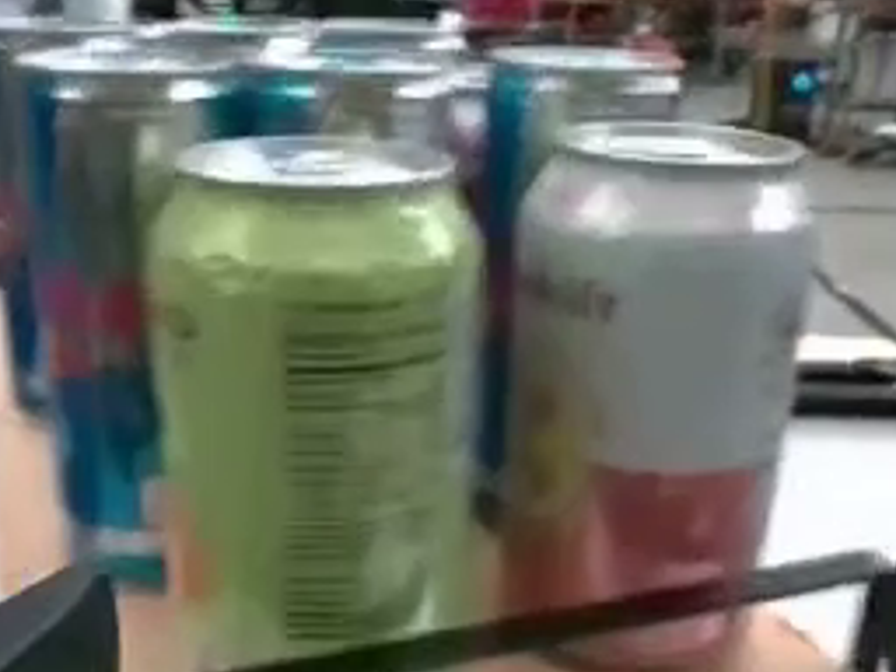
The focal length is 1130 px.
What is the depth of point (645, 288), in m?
0.231
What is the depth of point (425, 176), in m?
0.205
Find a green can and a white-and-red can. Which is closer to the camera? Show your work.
Green can: pixel (313, 432), depth ≈ 21.3 cm
White-and-red can: pixel (659, 393), depth ≈ 24.1 cm
Depths: 21.3 < 24.1
Closer: green can
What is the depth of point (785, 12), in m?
5.231
